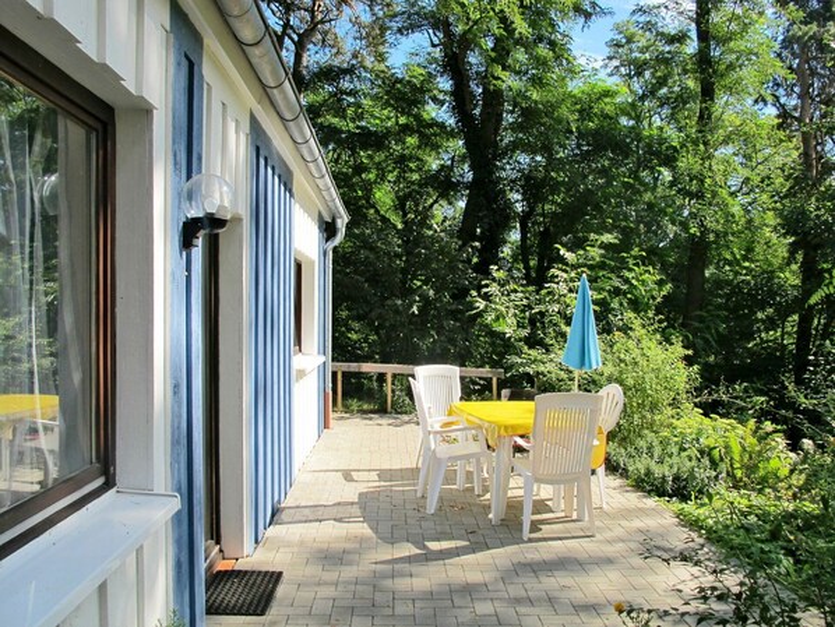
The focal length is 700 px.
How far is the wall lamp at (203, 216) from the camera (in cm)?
266.4
